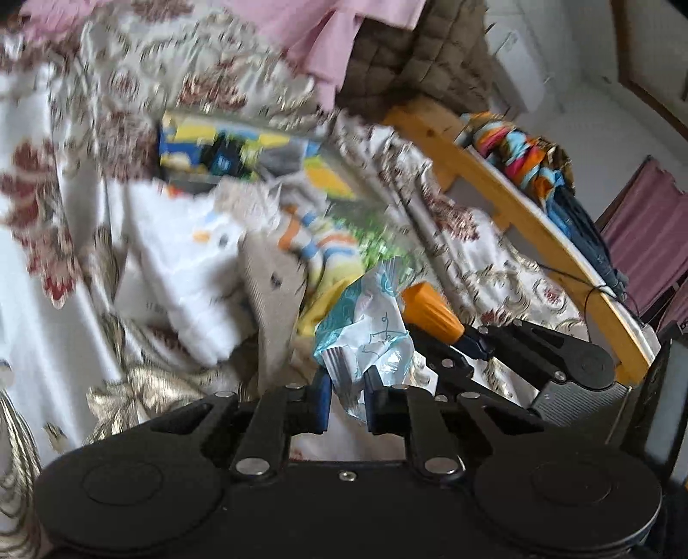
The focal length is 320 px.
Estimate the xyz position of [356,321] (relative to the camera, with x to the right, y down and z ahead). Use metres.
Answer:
(0.004, 0.012, 0.155)

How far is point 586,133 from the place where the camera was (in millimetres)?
2053

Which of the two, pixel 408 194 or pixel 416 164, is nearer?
pixel 408 194

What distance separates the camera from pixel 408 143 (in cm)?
69.9

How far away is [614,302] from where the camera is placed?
50.5cm

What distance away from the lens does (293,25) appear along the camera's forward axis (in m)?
0.740

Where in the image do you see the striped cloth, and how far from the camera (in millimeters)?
[318, 245], 291 millimeters

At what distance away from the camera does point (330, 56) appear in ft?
2.262

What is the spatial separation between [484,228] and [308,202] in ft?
1.238

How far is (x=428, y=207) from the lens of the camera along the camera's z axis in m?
0.577

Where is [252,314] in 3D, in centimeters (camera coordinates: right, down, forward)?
(-5.6, 1.0, 18.2)

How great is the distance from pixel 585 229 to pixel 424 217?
0.532m

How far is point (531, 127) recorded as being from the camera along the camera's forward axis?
2.120 meters

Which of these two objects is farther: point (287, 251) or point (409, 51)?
point (409, 51)

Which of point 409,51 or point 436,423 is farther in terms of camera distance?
point 409,51

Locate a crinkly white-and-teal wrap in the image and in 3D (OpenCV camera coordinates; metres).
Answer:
(366, 327), at (0.009, 0.014, 0.155)

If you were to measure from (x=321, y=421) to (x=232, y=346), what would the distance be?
0.089 meters

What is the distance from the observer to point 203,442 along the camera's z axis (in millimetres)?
64

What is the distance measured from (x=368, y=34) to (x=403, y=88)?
0.207 metres

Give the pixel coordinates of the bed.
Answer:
[65, 275]
